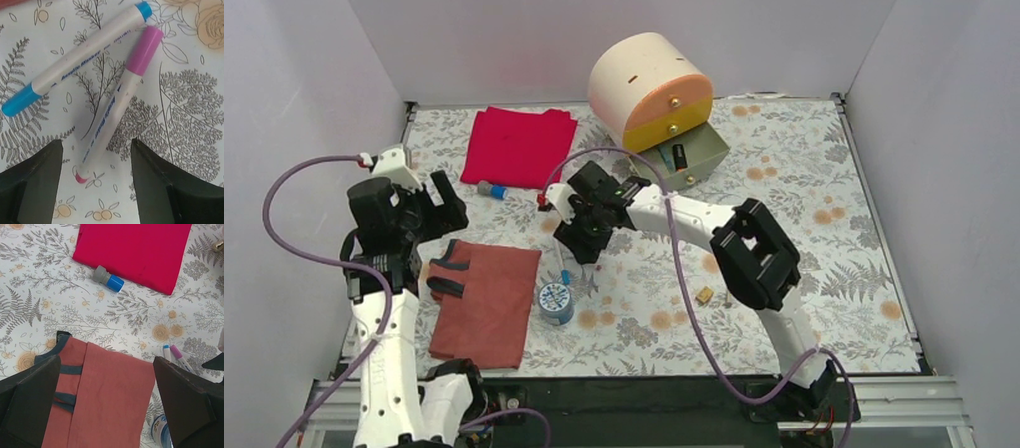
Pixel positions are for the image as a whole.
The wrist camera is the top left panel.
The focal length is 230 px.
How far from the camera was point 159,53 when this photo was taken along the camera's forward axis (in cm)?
15.5

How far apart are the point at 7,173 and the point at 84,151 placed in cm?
9.3

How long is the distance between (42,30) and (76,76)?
0.129ft

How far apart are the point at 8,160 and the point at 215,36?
0.179m

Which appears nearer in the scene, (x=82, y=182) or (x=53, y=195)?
(x=53, y=195)

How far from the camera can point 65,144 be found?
6.95 inches

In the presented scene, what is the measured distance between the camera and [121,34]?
0.150 metres

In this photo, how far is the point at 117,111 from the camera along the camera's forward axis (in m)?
0.162

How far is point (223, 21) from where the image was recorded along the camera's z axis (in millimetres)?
148

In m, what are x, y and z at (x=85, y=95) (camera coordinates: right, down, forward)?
(-0.019, -0.012, 0.165)

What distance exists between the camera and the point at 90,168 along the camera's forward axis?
0.179m

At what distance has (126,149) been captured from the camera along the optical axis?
175 mm

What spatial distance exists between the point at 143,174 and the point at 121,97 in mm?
65

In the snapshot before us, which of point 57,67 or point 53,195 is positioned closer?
point 53,195

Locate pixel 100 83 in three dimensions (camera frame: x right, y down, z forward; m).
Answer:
(-0.009, -0.020, 0.162)

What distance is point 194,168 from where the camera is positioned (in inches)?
6.93

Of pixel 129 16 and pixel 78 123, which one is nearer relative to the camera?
pixel 129 16
